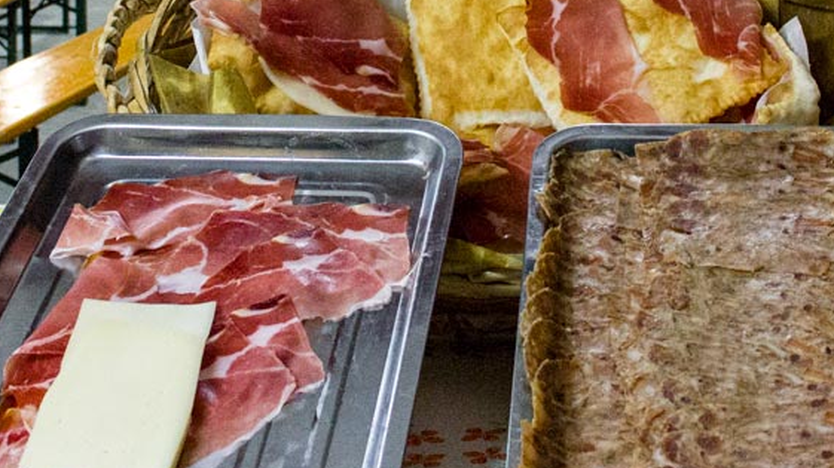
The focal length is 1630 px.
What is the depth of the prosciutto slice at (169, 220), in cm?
115.1
